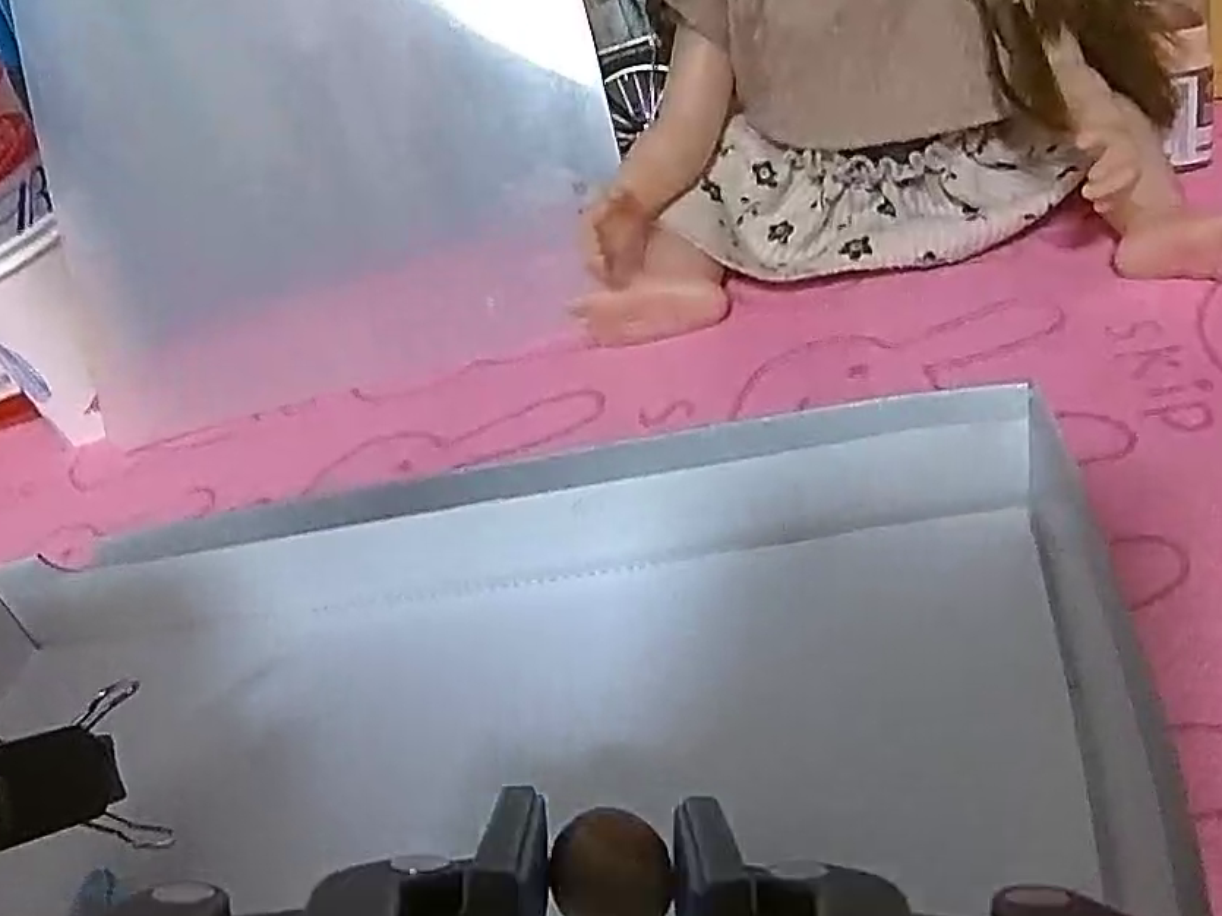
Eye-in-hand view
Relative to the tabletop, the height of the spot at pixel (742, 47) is seven centimetres.
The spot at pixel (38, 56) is fourteen centimetres above the tabletop.
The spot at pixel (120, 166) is nine centimetres above the tabletop.
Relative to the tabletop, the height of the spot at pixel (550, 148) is four centimetres.
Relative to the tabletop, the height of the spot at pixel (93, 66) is thirteen centimetres.
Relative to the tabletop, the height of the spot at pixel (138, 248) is six centimetres.
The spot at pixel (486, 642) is zero centimetres above the tabletop.
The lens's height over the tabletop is seventeen centimetres.
